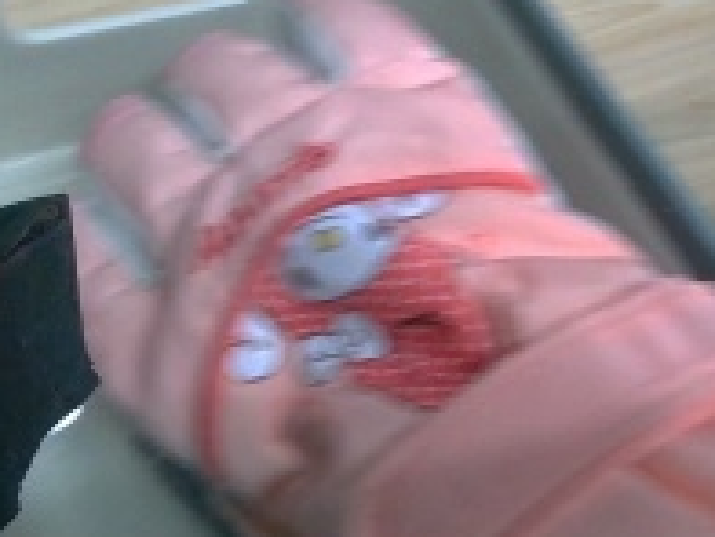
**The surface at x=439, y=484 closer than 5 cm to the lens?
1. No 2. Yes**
1

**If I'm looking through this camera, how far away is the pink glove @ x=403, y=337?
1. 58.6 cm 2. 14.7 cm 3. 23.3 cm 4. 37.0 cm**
2

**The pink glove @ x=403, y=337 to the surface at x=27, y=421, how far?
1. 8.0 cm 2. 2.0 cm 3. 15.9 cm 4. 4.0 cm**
1

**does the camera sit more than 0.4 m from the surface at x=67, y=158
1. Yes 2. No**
2

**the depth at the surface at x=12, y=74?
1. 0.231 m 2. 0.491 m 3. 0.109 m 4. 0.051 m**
1

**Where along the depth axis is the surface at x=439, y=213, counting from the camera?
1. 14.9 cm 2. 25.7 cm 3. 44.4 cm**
1

